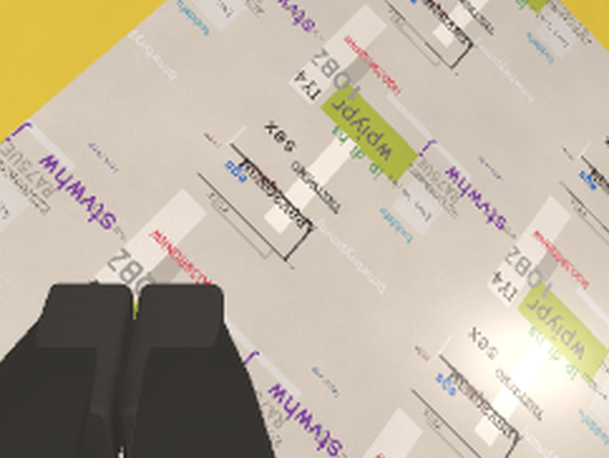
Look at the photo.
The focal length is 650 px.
camera range to the point at (340, 111) (inches) = 8.2
measured depth of the point at (333, 242) (inches) = 8.0
nearest to cam (the point at (280, 106)|the point at (582, 134)) = point at (280, 106)
the point at (71, 139) distance to camera (inches) = 6.9
est. distance the point at (340, 111) to the point at (280, 106) (inches) = 0.8
